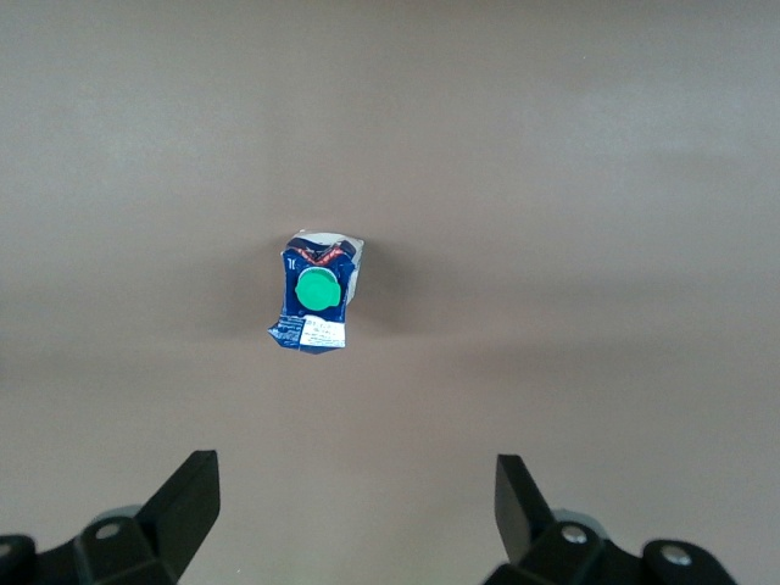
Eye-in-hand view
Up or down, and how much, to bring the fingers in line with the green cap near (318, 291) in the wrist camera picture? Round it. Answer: Up: 4 centimetres
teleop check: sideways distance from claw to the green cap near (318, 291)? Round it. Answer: Left: 4 centimetres
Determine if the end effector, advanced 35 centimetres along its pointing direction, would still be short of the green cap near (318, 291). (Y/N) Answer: N
